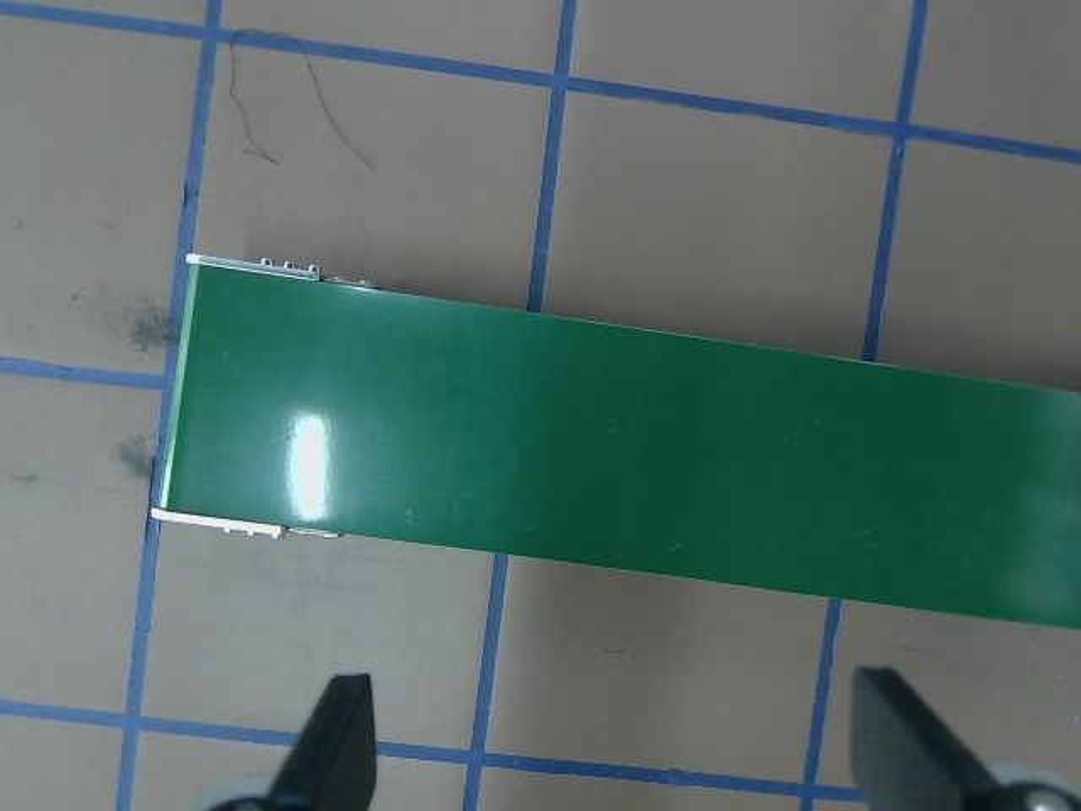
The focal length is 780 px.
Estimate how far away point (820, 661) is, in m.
0.56
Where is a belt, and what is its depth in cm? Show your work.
Position in the image: (625, 446)
Edge pixels: (619, 568), (649, 331)
Size in the image = √((649 - 619)² + (568 - 331)²) = 239 px
True size ≈ 14.5 cm
Depth = focal length × true size / size in the image = 780 × 14.5 / 239 = 47.3 cm
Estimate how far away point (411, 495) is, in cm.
47.2
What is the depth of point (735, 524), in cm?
47.9
